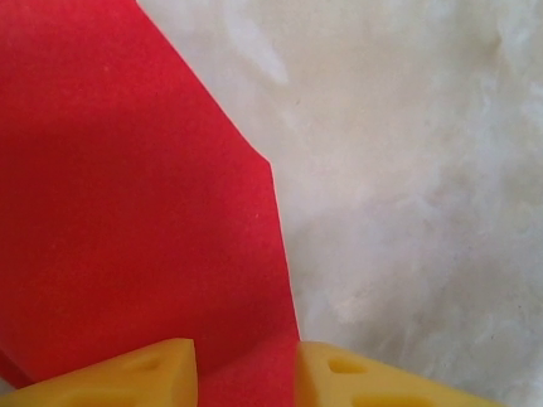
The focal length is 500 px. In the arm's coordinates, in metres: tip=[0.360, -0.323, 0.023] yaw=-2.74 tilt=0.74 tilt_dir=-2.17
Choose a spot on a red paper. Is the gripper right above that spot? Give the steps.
Red paper: at (35, 153)
Going straight down, the gripper lands at: (224, 350)
Offset right in the picture ≈ -0.034 m
Offset up in the picture ≈ 0.040 m
Picture right, in the arm's axes = (cos(yaw), sin(yaw)) = (cos(-2.74), sin(-2.74)) = (-0.920, -0.391)
Picture up, in the arm's axes = (-sin(yaw), cos(yaw)) = (0.391, -0.920)
Move = offset right × picture right + offset up × picture up = -0.034 × (-0.920, -0.391) + 0.040 × (0.391, -0.920) = (0.047, -0.024) m
Target = tip + move = (0.360, -0.323) + (0.047, -0.024) = (0.407, -0.347) m
Distance to move = √(0.047² + (-0.024)²) = 0.053 m
Lined up (within 0.02 m)? 0.053 ≥ 0.02, so no
